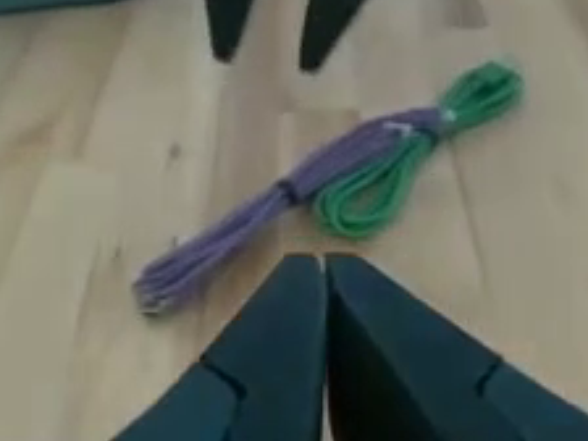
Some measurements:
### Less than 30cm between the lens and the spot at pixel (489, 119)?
No.

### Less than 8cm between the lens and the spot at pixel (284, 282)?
No.

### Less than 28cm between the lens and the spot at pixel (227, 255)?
No.

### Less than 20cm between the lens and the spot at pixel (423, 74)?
No.

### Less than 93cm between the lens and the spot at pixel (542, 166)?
Yes.

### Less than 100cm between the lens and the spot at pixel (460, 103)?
Yes.

